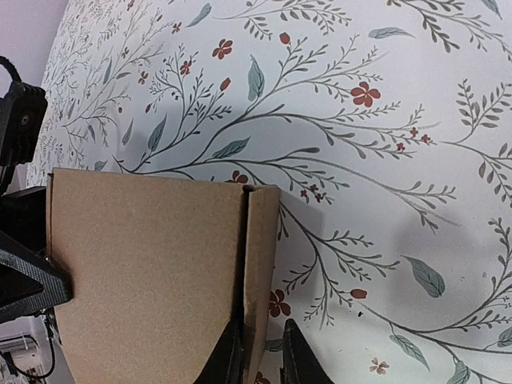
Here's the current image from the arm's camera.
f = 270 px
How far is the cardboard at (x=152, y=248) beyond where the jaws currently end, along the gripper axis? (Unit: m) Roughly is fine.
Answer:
0.02m
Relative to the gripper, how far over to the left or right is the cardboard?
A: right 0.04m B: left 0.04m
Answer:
B
